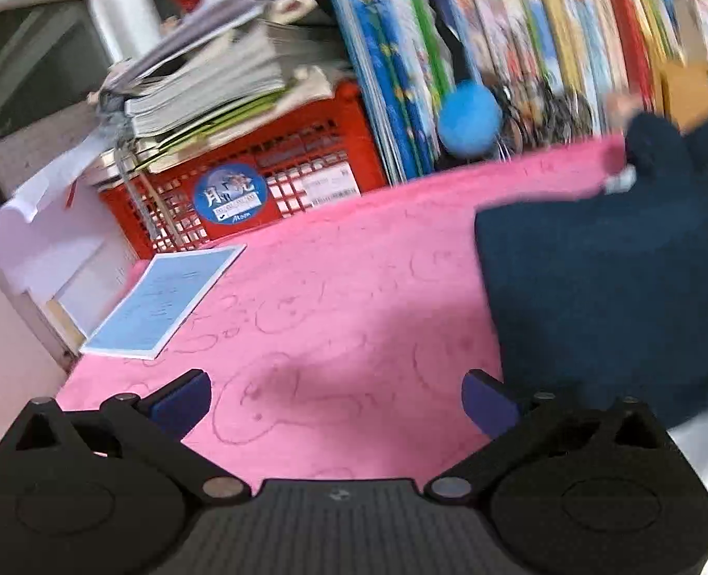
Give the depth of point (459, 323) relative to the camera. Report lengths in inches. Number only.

9.0

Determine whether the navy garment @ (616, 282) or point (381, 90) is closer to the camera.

navy garment @ (616, 282)

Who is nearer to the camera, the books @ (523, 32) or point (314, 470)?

point (314, 470)

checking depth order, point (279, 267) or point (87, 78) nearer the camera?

point (279, 267)

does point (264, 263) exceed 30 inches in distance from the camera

No

